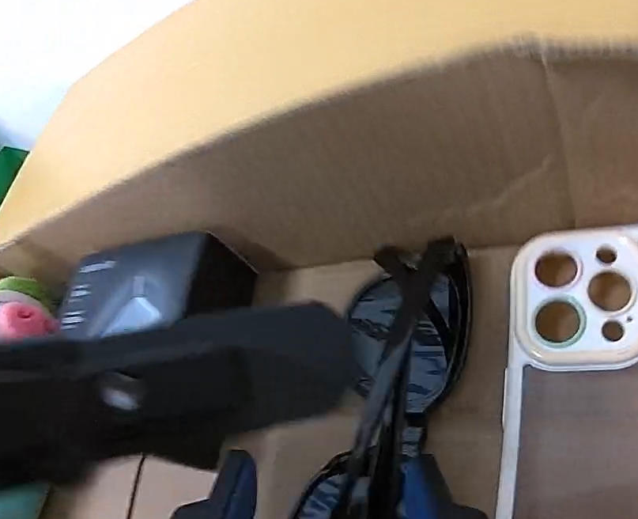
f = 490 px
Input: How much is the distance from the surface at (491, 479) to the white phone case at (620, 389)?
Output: About 2.0 inches.
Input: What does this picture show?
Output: A black gripper is reaching into a cardboard box that holds sunglasses, a phone case, a dark box and other small items.
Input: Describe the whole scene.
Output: The camera looks down into an open cardboard box holding a dark box, a pair of black sunglasses, a pale phone case with camera cutouts, and a pink and green item at the left edge. Black gripper parts reach in from the left and bottom, partly blocking the view of the items.
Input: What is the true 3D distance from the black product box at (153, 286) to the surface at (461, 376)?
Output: About 5.3 inches.
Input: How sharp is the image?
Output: Somewhat blurry and soft
